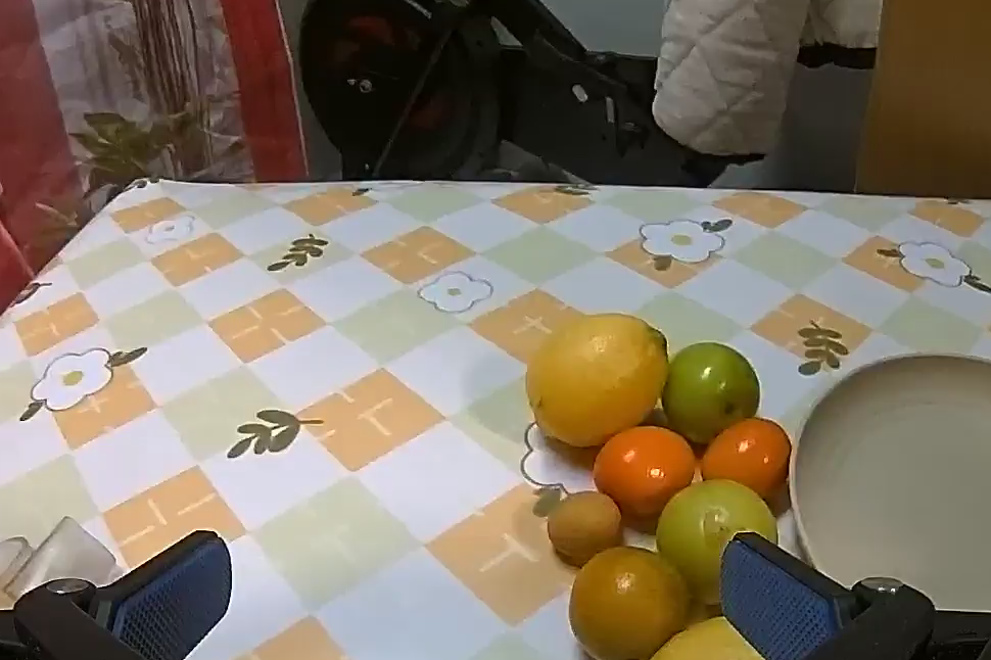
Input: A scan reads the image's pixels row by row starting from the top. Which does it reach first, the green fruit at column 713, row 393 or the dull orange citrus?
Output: The green fruit
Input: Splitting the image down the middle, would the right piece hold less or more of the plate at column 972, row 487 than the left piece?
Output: More
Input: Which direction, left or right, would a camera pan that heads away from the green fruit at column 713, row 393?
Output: Left
